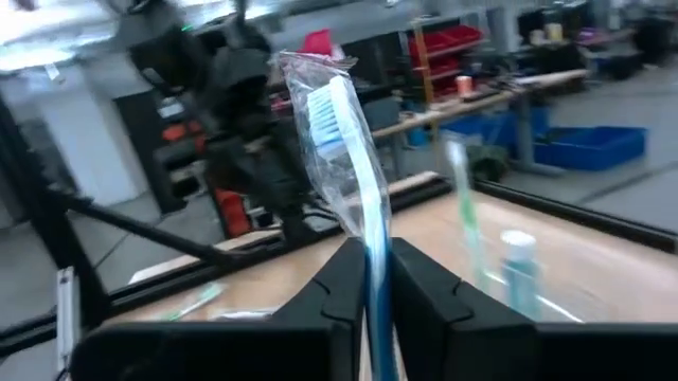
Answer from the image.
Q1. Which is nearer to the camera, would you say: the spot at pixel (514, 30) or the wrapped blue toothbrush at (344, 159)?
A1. The wrapped blue toothbrush at (344, 159)

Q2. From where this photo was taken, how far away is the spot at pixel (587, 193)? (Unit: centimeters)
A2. 232.4 centimeters

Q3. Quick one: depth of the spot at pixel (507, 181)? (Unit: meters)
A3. 2.838 meters

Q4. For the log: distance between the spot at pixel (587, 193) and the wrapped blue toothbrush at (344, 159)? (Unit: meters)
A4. 2.786 meters

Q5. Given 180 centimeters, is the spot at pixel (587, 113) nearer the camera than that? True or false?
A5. False

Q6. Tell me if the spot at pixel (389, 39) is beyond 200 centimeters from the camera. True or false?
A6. True

